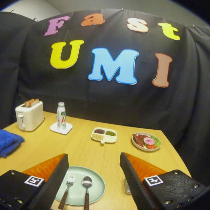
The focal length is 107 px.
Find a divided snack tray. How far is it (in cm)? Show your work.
Pixel: (104, 135)
Edges: (91, 134), (116, 138)
Apparent size = √((116 − 91)² + (138 − 134)²) = 25 px
Real size ≈ 16.2 cm
Depth = focal length × real size / apparent size = 107 × 16.2 / 25 = 69.3 cm
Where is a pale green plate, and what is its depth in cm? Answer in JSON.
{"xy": [95, 187], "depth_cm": 29.5}
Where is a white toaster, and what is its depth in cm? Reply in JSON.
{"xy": [30, 115], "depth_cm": 57.5}
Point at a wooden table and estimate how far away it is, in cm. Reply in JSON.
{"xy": [77, 147], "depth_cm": 53.4}
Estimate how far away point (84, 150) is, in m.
0.523
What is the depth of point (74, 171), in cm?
35.9
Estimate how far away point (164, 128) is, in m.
0.788
